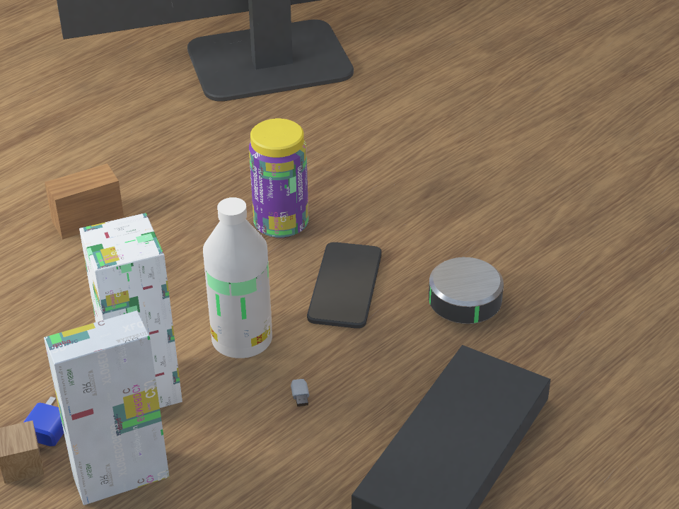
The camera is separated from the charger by 1.36 meters.
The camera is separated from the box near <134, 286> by 1.29 meters.
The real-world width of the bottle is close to 0.07 meters.
